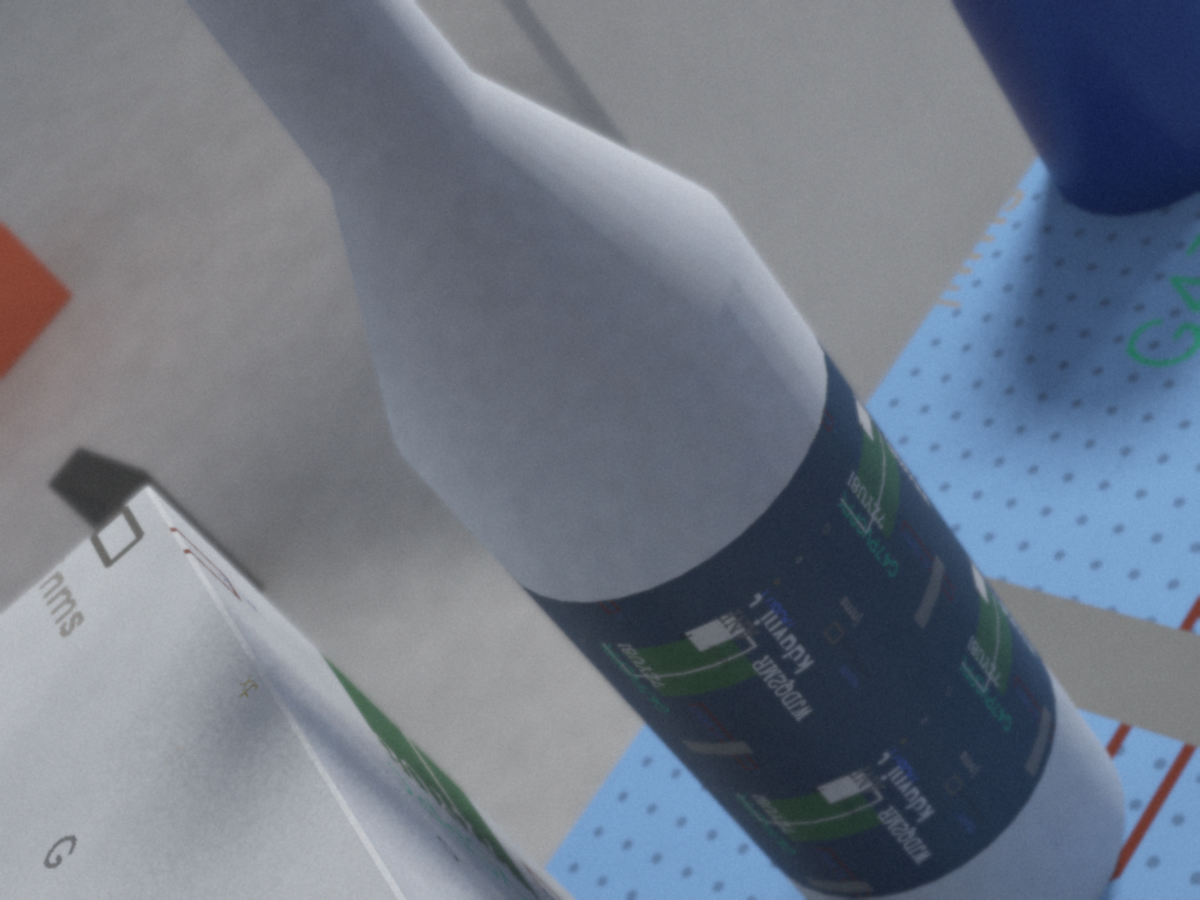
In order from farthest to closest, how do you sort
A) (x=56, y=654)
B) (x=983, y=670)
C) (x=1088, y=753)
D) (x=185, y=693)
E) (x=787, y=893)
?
(x=787, y=893) → (x=1088, y=753) → (x=983, y=670) → (x=56, y=654) → (x=185, y=693)

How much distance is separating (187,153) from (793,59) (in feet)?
5.18

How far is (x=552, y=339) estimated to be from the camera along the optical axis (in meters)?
0.39

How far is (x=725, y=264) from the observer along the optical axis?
403 millimetres

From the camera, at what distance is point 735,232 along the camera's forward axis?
412mm

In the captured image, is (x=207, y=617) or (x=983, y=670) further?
(x=983, y=670)

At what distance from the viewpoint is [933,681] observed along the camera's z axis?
1.483ft

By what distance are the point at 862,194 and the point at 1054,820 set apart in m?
1.49

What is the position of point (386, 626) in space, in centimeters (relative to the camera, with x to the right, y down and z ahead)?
(-21.6, 17.8, 228.2)

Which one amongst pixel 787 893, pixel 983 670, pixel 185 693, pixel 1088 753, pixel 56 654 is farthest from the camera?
pixel 787 893

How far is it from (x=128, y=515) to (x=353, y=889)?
12.0cm

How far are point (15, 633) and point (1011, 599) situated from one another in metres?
0.27

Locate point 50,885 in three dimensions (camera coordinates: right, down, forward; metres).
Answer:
(-0.085, 0.068, 0.350)

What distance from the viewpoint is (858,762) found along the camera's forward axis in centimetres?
45.3

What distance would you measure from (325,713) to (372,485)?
2084 millimetres

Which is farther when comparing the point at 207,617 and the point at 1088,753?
the point at 1088,753

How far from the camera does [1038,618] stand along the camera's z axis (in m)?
0.56

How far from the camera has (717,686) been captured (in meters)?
0.44

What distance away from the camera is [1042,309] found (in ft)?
2.09

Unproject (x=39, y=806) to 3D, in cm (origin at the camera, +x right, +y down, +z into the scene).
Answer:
(-9.1, 5.8, 36.5)

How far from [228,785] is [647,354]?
0.345ft

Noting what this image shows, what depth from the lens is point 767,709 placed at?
1.444 feet

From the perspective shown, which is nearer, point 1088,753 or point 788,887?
point 1088,753
